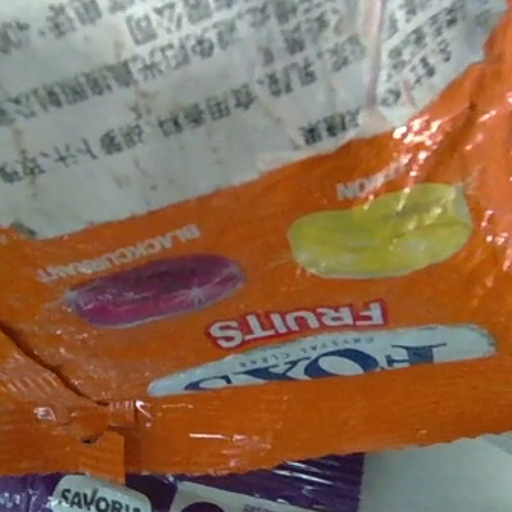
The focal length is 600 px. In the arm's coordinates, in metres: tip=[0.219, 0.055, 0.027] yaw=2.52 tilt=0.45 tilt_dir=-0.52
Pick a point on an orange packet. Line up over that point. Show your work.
Orange packet: pixel (353, 254)
Where the gripper would land: (233, 451)
Error right in the picture ≈ 0.016 m
Error up in the picture ≈ 0.042 m
Picture right, in the arm's axes = (cos(yaw), sin(yaw)) = (cos(2.52), sin(2.52)) = (-0.813, 0.582)
Picture up, in the arm's axes = (-sin(yaw), cos(yaw)) = (-0.582, -0.813)
Move = error right × picture right + error up × picture up = 0.016 × (-0.813, 0.582) + 0.042 × (-0.582, -0.813) = (-0.037, -0.025) m
Target = tip + move = (0.219, 0.055) + (-0.037, -0.025) = (0.182, 0.030) m
Length of the move = √((-0.037)² + (-0.025)²) = 0.045 m
Lined up before moving (within 0.02 m)? 0.045 ≥ 0.02, so no
